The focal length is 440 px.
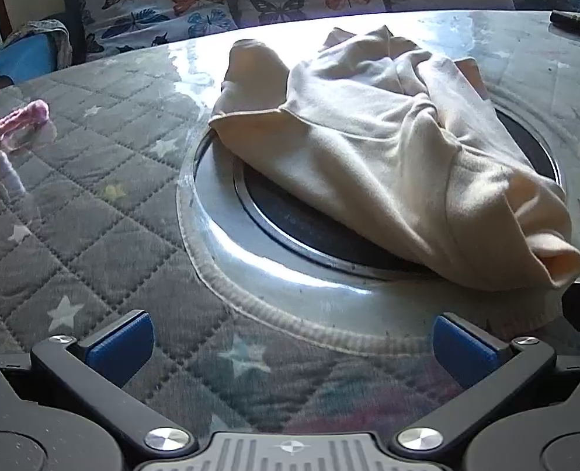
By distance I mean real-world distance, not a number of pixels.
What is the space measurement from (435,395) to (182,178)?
0.216 m

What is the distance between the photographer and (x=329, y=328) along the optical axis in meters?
0.196

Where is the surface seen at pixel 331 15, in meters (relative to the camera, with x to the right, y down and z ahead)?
(0.164, -0.872, 1.563)

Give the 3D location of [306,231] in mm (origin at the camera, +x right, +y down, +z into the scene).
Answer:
(9, -2, 244)

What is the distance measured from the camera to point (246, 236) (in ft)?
0.812

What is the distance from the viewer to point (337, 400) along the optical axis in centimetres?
17.1

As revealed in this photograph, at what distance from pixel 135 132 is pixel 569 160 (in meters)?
0.356

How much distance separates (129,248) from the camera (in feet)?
0.816

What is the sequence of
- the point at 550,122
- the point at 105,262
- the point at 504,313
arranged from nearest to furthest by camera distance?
the point at 504,313, the point at 105,262, the point at 550,122

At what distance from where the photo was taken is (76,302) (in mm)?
220

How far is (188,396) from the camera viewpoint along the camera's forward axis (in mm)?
178

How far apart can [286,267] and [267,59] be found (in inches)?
8.29

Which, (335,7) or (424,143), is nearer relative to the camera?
(424,143)

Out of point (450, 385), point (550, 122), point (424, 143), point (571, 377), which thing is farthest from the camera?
point (550, 122)

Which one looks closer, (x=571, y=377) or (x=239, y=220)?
(x=571, y=377)

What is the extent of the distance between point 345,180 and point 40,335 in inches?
7.51

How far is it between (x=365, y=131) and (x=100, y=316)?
0.642 feet

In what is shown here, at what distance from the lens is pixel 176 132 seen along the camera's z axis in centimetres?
34.6

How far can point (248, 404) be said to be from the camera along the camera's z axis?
173 millimetres

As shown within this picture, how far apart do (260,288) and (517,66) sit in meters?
0.383

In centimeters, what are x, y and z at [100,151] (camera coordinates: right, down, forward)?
(-16.1, -6.9, 33.8)

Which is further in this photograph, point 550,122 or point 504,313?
point 550,122

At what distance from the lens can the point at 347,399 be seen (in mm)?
171
